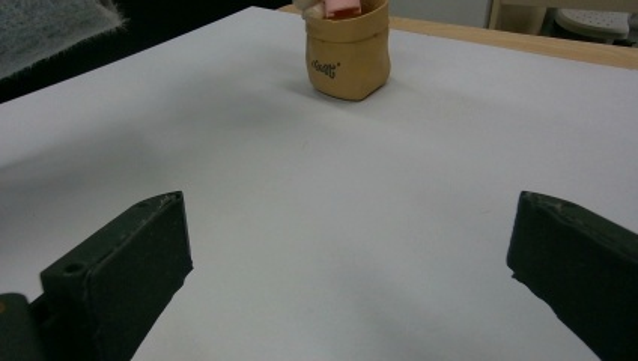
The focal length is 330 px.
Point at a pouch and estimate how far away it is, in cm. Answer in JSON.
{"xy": [346, 57], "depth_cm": 28.9}
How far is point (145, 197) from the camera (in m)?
0.262
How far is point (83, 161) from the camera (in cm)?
32.2
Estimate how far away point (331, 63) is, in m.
0.296
